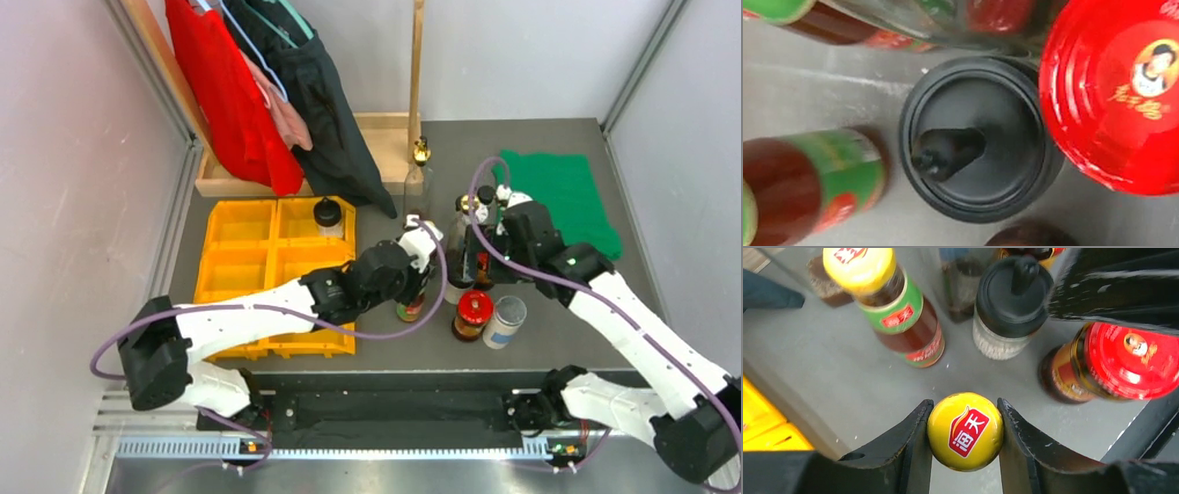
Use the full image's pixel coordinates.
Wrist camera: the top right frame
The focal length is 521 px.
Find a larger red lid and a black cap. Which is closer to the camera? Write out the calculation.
Larger red lid: at (1163, 72), depth: about 14.1 cm
Black cap: at (975, 149), depth: about 17.3 cm
Compare the depths: 14.1 < 17.3
Closer to the camera: larger red lid
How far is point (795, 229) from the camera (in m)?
0.243
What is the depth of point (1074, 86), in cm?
14.9
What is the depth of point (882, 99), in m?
0.316
